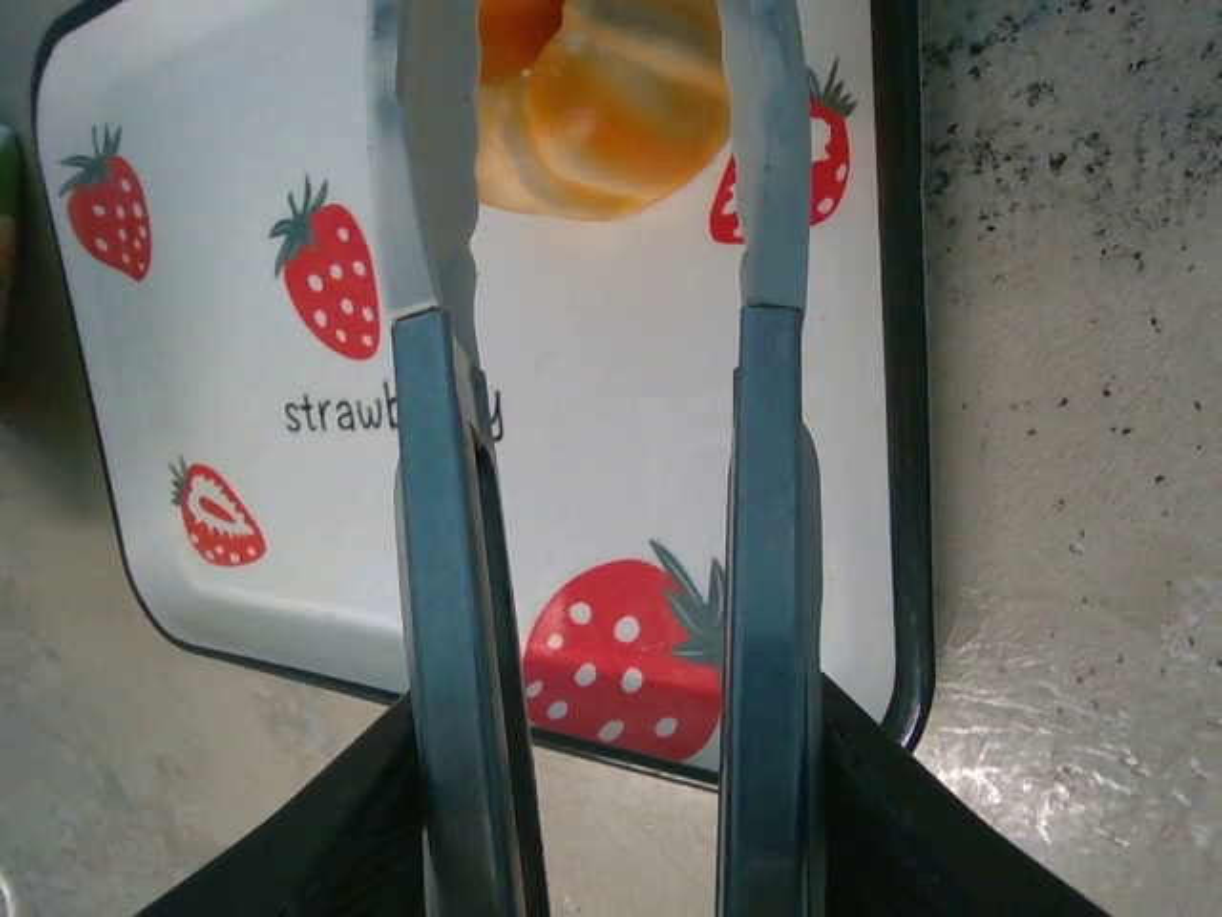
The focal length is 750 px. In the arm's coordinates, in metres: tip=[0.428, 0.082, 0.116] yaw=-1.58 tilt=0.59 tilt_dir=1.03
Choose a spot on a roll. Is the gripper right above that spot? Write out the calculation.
Roll: at (611, 86)
Where the gripper would land: (622, 709)
Offset right in the image ≈ -0.037 m
Offset up in the image ≈ 0.093 m
Image right, in the arm's axes = (cos(yaw), sin(yaw)) = (cos(-1.58), sin(-1.58)) = (-0.009, -1.000)
Image up, in the arm's axes = (-sin(yaw), cos(yaw)) = (1.000, -0.009)
Move = offset right * image right + offset up * image up = -0.037 * (-0.009, -1.000) + 0.093 * (1.000, -0.009) = (0.093, 0.036) m
Goal = tip + move = (0.428, 0.082) + (0.093, 0.036) = (0.521, 0.118) m
Distance to move = sqrt(0.093^2 + 0.036^2) = 0.100 m
Lined up (within 0.02 m)? 0.100 >= 0.02, so no
